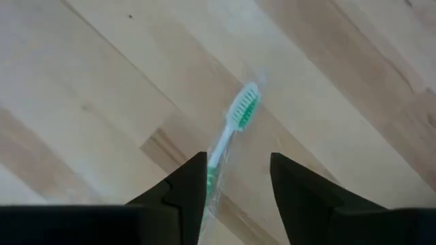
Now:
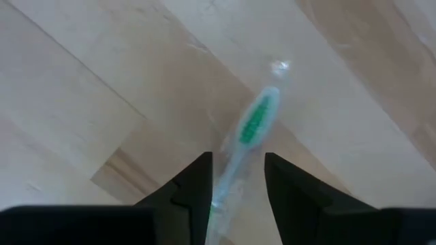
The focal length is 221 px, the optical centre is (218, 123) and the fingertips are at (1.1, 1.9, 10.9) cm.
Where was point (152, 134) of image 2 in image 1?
[180, 119]
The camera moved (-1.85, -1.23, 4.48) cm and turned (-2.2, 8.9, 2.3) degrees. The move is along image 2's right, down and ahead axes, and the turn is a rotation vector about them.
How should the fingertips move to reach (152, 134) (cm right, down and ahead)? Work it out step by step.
In image 1: (180, 119)
Lens distortion: small
Corrected for the turn = (180, 119) rotated by (2.2, -8.9, -2.3) degrees = (143, 112)
Shift in y = 112 - 134 = -22 px
Pixels from centre = 112 - 123 = -11 px
Depth = (focal length × move down - pixels from centre × move ahead) / shift = (221 × (-1.23) - (-11) × 4.48) / (-22) = (-271.83 - (-49.28)) / (-22) = -222.55 / (-22) = 10.1 cm
Right of the camera = (x - centre x) × depth / focal length = (152 - 218) × 10.1 / 221 = -3.0 cm
Down from the camera = (y - centre y) × depth / focal length = (134 - 123) × 10.1 / 221 = 0.5 cm
From the fingertips = (right, down, depth) - fingertips = (-3.0, 0.5, 10.1) - (1.1, 1.9, 10.9) = (-4.1, -1.4, -0.8) cm
Is that point where the fingertips would close? maybe
